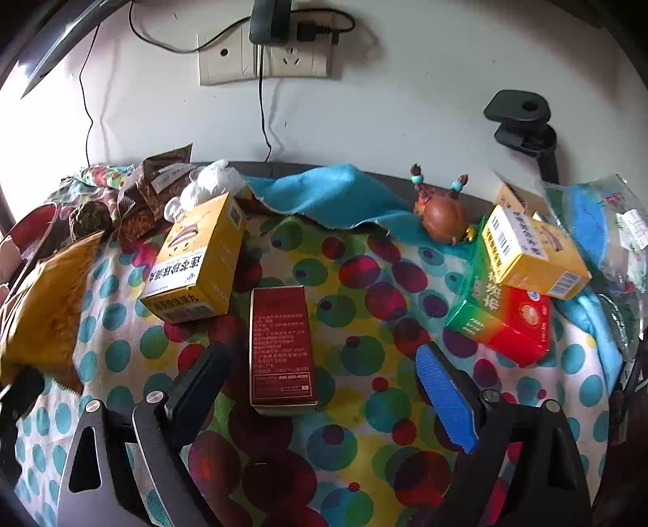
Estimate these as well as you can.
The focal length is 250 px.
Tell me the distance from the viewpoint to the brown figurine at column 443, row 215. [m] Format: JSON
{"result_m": 0.185}
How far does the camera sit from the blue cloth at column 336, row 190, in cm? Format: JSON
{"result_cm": 19.0}
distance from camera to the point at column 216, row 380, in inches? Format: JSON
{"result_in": 3.6}
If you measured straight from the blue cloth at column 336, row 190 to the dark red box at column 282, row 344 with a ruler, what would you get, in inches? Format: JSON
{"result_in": 5.2}
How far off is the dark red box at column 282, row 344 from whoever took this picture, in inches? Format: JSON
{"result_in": 4.2}
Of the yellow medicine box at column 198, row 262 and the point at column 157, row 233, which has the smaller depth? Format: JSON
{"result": "yellow medicine box at column 198, row 262"}
